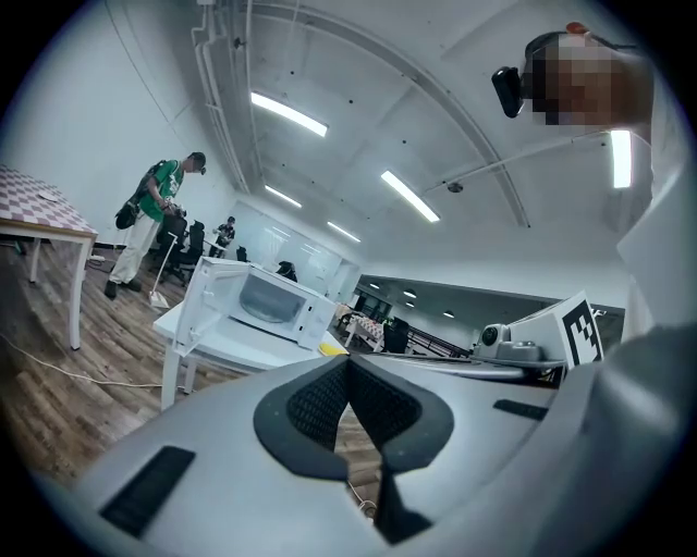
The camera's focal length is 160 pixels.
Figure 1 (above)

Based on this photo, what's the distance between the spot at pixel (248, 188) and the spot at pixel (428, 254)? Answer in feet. 19.8
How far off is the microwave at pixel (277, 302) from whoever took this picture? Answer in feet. 2.9
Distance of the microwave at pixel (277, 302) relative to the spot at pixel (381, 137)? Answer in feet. 10.1
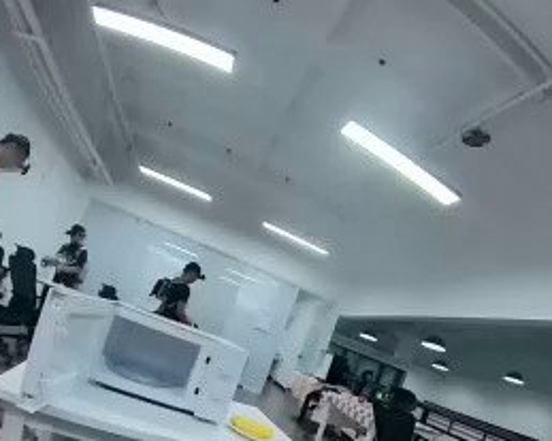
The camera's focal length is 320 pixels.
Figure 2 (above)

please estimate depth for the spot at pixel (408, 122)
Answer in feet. 11.2
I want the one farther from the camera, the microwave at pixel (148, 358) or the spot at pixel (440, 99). spot at pixel (440, 99)
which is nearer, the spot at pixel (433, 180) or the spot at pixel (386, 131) spot at pixel (433, 180)
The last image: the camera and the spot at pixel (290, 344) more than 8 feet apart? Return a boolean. true
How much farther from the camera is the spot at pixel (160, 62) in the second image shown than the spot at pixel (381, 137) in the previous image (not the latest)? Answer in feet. 6.1
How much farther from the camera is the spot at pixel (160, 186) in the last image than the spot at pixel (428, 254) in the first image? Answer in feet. 7.4
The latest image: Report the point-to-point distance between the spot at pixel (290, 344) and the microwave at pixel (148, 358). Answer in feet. 16.5
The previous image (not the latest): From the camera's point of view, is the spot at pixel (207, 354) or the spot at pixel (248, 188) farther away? spot at pixel (248, 188)
